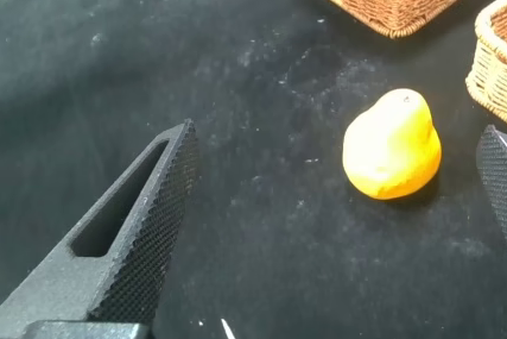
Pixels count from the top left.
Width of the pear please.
7 centimeters, roughly.
